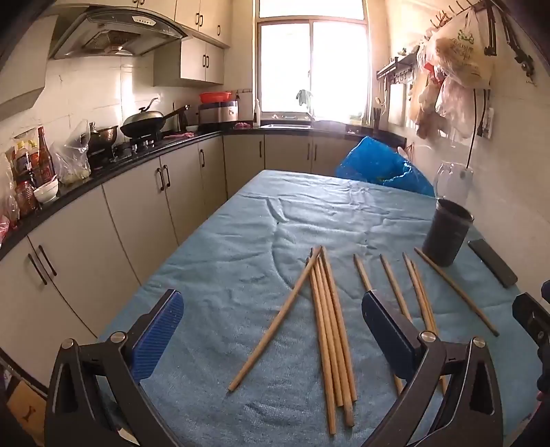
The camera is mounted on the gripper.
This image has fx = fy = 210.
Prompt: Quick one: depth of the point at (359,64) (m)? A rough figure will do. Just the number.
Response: 1.5

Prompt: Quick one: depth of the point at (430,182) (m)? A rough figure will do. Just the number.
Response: 0.9

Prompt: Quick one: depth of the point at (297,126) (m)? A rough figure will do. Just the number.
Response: 1.7

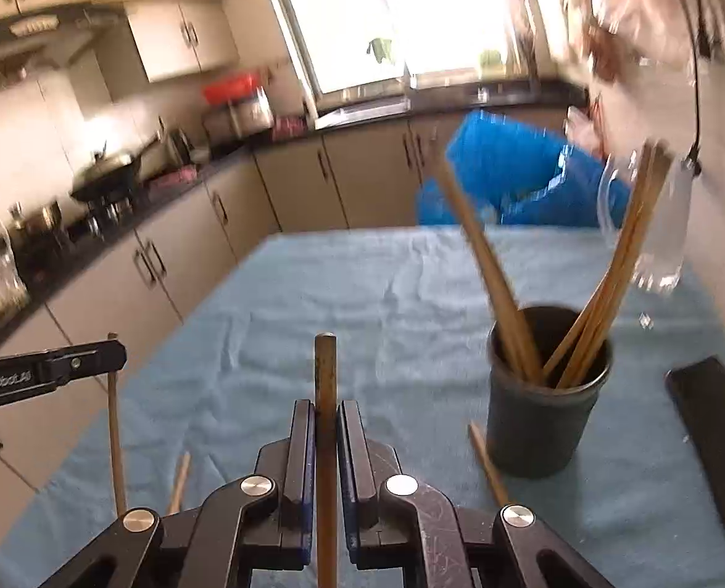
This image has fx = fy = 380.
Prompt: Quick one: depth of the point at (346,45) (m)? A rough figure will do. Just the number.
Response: 1.8

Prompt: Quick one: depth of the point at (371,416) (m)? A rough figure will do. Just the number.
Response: 0.3

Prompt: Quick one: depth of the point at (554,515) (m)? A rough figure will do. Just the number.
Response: 0.2

